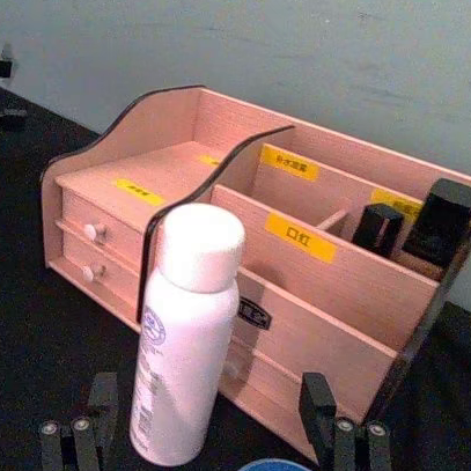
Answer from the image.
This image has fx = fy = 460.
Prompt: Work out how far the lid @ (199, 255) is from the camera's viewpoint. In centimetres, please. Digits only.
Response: 18.5

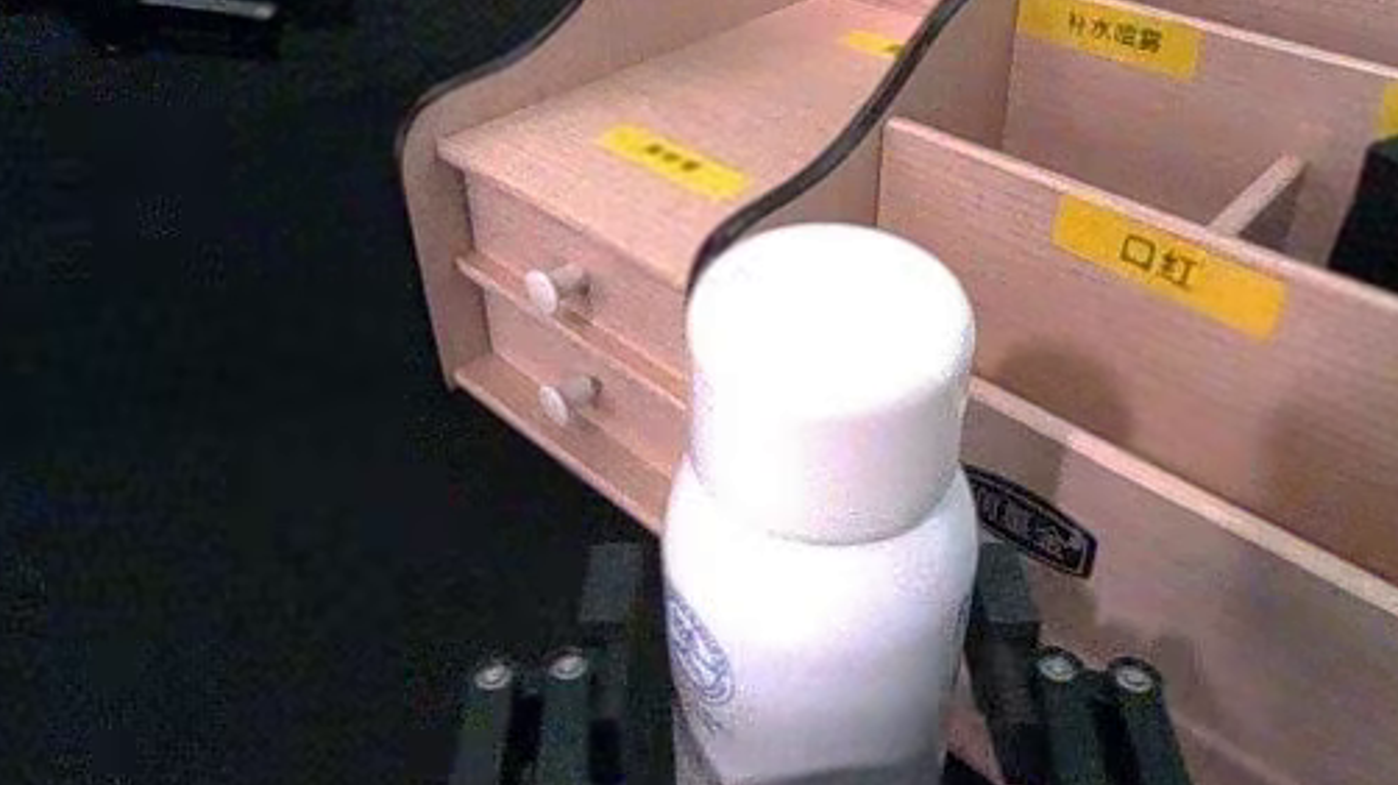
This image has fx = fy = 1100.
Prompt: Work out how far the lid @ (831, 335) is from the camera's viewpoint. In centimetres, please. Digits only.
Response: 12.9

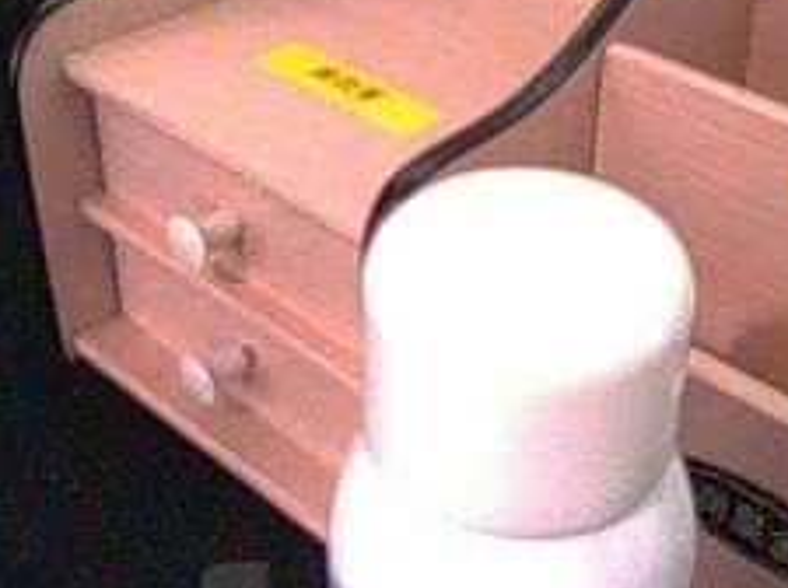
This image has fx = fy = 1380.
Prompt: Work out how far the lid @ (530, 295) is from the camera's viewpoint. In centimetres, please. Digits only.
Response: 14.1

